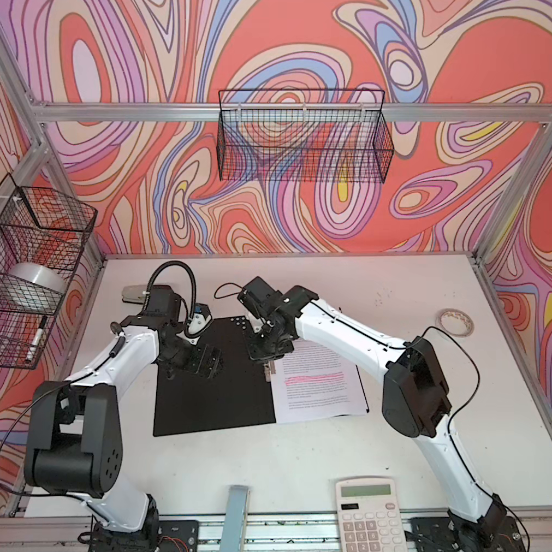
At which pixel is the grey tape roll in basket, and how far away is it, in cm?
(54, 282), 75.0 cm
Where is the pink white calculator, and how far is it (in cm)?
(373, 534), 73.7 cm
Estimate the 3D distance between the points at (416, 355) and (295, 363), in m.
0.425
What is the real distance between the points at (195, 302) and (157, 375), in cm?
22.5
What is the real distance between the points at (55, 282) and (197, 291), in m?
0.265
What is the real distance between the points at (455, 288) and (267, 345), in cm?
65.9
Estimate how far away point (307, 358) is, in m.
1.002
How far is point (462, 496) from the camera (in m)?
0.631
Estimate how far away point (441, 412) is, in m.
0.611
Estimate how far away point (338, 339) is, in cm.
62.8
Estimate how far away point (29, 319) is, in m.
0.775
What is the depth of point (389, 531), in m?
0.741
